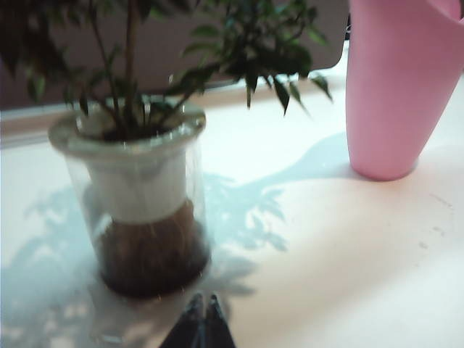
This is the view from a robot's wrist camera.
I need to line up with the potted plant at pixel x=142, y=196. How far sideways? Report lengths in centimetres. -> I'd say 6.0 centimetres left.
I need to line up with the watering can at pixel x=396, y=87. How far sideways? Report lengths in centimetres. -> I'd say 17.2 centimetres right.
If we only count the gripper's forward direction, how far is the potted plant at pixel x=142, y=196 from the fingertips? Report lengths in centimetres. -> I'd say 13.2 centimetres.
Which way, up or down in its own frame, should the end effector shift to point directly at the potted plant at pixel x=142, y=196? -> You'd move down.
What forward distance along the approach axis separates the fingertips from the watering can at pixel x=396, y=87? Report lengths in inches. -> I'd say 11.2 inches.
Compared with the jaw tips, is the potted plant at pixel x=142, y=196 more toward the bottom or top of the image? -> The potted plant at pixel x=142, y=196 is closer to the top edge than the jaw tips.
